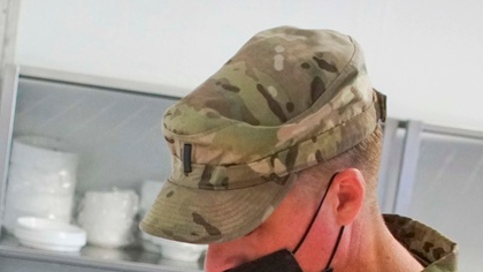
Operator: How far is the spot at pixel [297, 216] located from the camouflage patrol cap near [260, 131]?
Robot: Straight line: 11 cm.
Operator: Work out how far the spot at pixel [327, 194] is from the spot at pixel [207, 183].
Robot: approx 13 cm
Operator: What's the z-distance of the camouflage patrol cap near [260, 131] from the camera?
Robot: I'd say 173 cm.
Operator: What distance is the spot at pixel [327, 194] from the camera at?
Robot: That's 179 cm.
